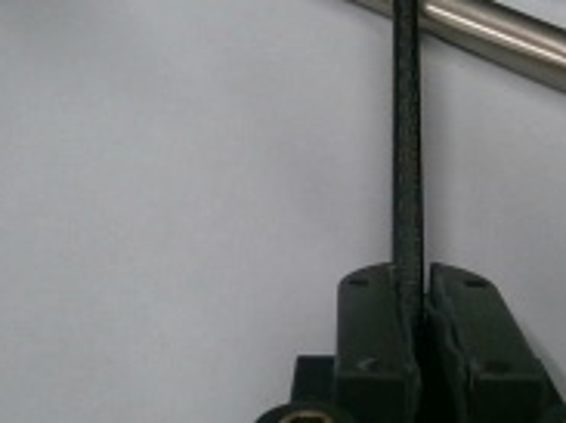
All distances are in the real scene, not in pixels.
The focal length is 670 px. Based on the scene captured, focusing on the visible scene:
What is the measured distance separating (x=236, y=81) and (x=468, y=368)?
0.092 meters

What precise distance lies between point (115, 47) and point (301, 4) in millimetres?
42

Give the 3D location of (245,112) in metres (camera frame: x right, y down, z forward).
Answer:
(-0.007, -0.020, 0.140)

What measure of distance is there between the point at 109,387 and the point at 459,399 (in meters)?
0.067

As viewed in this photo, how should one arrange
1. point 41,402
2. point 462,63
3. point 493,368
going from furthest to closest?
point 462,63 > point 41,402 > point 493,368

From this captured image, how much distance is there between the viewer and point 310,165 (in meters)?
0.132

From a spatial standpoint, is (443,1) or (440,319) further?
(443,1)

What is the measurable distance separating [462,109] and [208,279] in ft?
0.195

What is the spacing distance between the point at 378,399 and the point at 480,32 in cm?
9.2

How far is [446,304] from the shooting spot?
0.084 meters

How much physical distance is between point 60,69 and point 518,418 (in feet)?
0.408

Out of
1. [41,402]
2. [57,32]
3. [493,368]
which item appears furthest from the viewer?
[57,32]

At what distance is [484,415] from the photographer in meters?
0.067

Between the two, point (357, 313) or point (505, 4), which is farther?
point (505, 4)

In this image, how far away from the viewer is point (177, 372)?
0.115m

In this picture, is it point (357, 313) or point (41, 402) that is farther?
point (41, 402)

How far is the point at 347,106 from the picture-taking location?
0.451 ft

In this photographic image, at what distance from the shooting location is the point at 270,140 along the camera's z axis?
136mm

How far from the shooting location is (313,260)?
0.122 meters

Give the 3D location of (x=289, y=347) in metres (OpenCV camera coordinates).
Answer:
(0.001, 0.023, 0.114)

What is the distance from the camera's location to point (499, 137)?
0.128m

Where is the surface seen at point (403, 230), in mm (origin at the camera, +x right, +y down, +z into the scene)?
(21, 3, 115)

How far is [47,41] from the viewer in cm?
15.8
